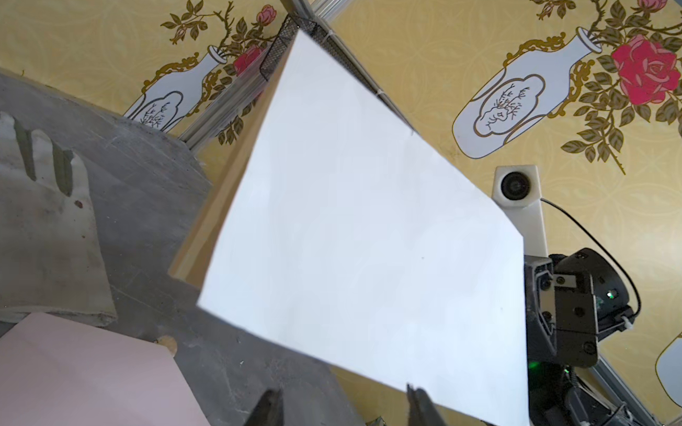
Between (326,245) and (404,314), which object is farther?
(404,314)

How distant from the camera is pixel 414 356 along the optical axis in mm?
127

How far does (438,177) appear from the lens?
0.517 feet

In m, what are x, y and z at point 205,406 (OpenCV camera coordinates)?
(-0.149, 0.200, 0.388)

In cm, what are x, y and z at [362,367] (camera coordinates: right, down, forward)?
(0.7, 4.4, 10.8)

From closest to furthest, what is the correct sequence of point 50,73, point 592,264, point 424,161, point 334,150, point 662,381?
1. point 334,150
2. point 424,161
3. point 592,264
4. point 50,73
5. point 662,381

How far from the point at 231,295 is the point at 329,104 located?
65 mm

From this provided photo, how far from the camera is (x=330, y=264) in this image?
0.341 feet

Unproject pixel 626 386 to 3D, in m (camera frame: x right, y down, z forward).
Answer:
(0.504, 0.287, 0.622)

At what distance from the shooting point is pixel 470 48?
753 millimetres

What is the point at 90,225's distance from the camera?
1.330ft

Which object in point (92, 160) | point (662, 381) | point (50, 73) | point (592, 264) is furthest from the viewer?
point (662, 381)

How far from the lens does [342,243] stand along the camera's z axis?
4.29 inches

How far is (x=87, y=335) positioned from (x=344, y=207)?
0.335 m

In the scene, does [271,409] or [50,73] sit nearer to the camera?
[271,409]

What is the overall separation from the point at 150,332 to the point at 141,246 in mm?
125

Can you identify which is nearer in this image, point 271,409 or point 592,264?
point 271,409

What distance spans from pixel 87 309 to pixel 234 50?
58.6 cm

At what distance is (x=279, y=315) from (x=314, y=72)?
72 mm

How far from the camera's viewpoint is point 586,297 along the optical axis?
0.791 feet

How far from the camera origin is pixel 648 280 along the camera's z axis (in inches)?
25.41

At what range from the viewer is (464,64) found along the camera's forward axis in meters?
0.753

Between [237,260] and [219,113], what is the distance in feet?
2.700
